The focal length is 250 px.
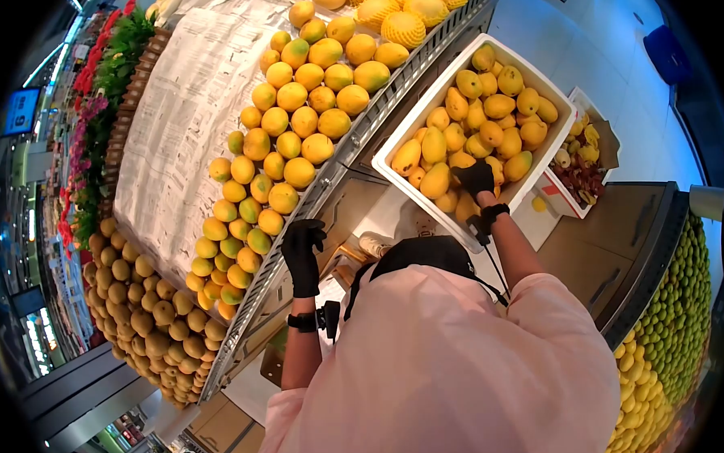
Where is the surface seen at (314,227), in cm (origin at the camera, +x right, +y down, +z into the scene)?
(-8.6, 0.2, 45.2)

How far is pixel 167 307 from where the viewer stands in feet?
2.03

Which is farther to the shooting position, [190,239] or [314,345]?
[190,239]

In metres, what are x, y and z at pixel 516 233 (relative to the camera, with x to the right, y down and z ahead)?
(0.294, 0.010, 0.410)

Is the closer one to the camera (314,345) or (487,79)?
(314,345)

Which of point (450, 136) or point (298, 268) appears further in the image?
point (450, 136)

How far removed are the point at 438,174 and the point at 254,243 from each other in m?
0.51

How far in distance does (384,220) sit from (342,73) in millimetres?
1122

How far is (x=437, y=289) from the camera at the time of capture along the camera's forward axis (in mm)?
375

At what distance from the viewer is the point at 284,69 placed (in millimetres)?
450

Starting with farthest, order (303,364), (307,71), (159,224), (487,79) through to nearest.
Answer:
(159,224)
(487,79)
(307,71)
(303,364)

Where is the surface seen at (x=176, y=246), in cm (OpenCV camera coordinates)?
(-66.0, 5.9, 70.8)

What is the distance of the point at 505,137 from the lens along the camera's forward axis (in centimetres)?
55.3

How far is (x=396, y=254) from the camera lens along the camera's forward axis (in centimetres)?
51.5

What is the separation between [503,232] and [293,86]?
0.51 m

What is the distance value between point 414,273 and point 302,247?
199 mm

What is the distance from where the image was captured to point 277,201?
543 mm

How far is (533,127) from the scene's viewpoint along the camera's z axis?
1.698ft

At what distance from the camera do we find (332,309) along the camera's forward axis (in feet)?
1.50

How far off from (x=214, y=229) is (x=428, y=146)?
0.60 m

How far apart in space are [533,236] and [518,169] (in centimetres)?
99.3

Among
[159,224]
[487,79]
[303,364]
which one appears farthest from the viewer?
[159,224]

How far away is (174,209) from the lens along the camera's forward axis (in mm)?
646
